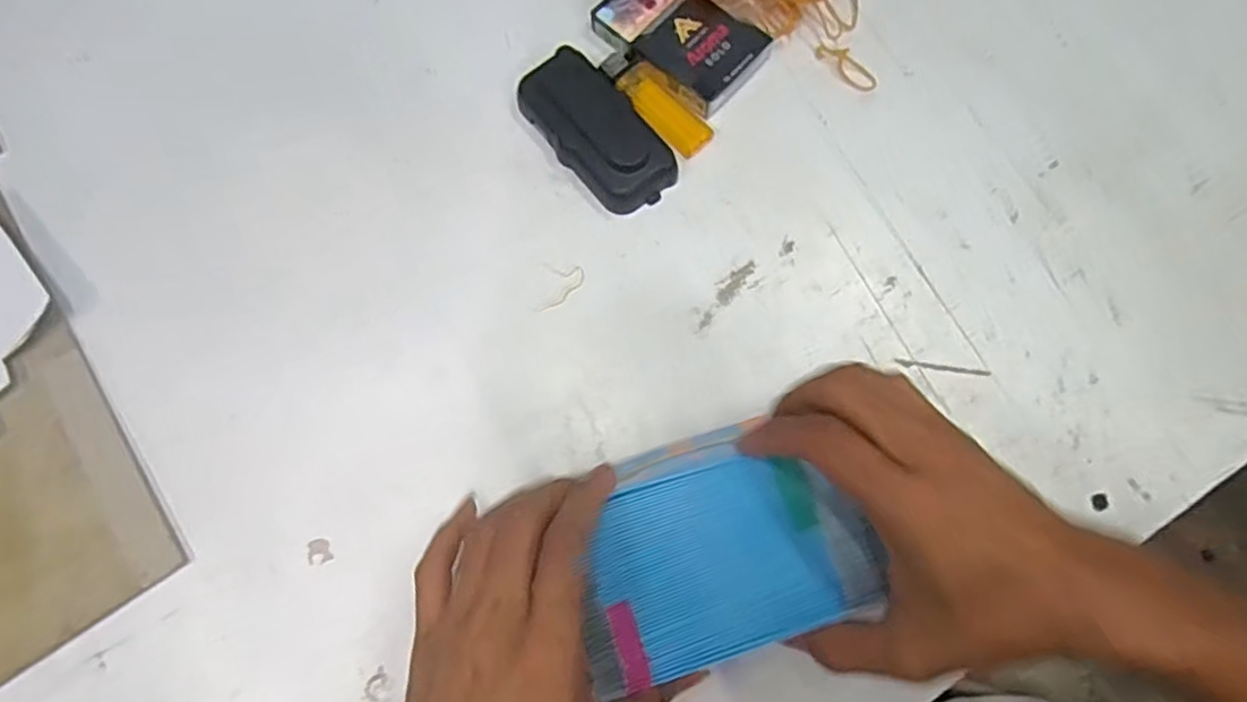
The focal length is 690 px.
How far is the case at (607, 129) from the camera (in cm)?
41.3
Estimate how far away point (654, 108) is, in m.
0.421
